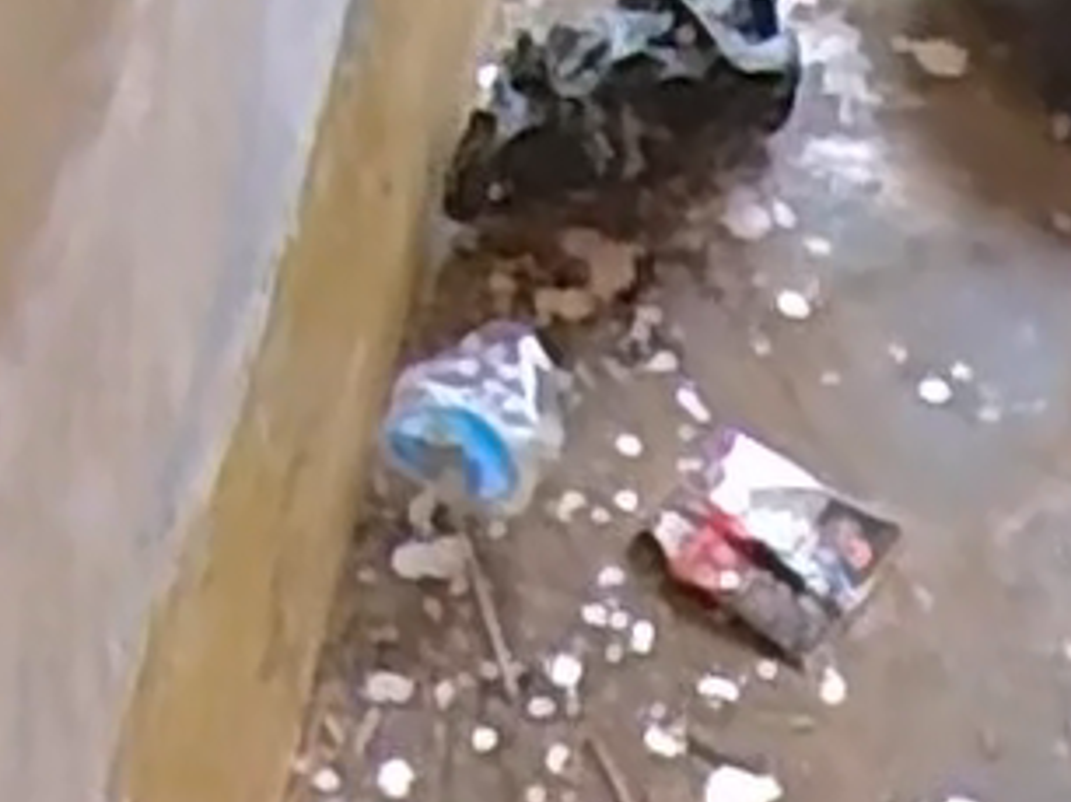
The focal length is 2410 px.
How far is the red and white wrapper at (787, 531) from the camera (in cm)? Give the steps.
Opposite edges: (668, 502), (850, 620)
True size: about 9.5 cm
Apparent size = sqrt((850 - 668)^2 + (620 - 502)^2) = 217 px
Depth = focal length * true size / apparent size = 2410 * 9.5 / 217 = 105.5 cm
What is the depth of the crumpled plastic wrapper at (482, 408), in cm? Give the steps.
Opposite edges: (492, 323), (491, 518)
True size: about 8.7 cm
Apparent size = sqrt((492 - 491)^2 + (518 - 323)^2) = 195 px
Depth = focal length * true size / apparent size = 2410 * 8.7 / 195 = 107.5 cm
